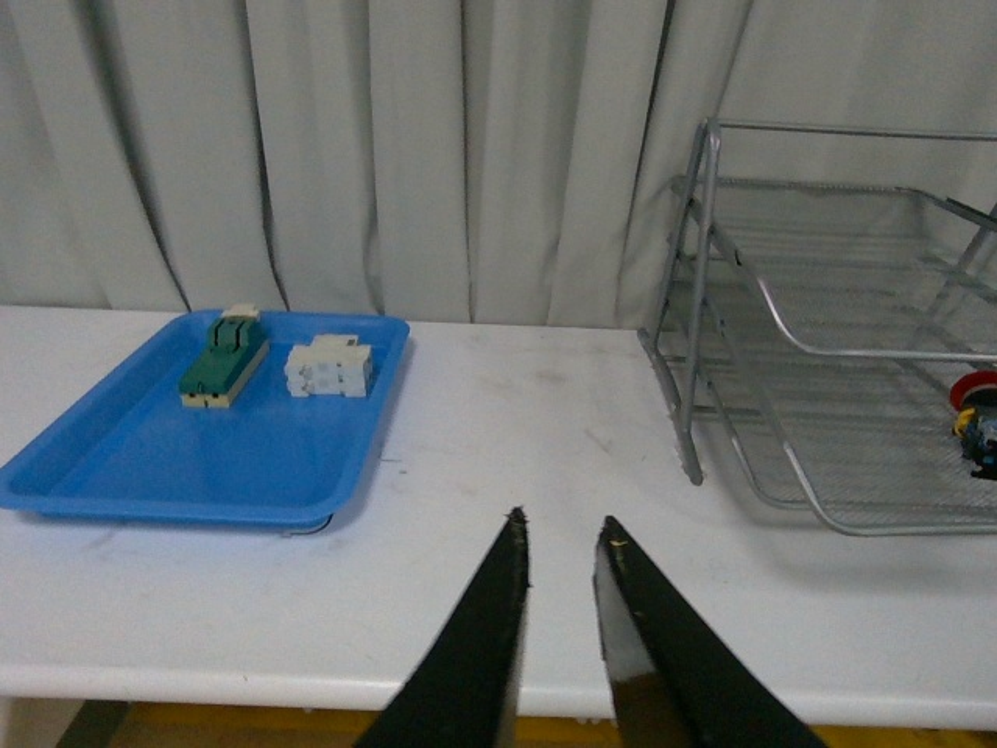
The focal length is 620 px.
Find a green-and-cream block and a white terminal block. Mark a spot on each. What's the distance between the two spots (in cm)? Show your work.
Green-and-cream block: pixel (217, 357), depth ≈ 60.6 cm
White terminal block: pixel (327, 366), depth ≈ 59.5 cm
Difference in the image plane ≈ 11.2 cm
Depth difference = 60.6 - 59.5 = 1.1 cm
Total distance = √(difference in the image plane² + depth difference²) = √(11.2² + 1.1²) = 11.3 cm
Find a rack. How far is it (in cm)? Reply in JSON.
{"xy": [701, 312], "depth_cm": 52.5}
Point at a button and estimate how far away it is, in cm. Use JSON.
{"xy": [979, 413], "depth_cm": 38.2}
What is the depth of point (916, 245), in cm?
66.5
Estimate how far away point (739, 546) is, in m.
0.455
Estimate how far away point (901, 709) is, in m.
0.354
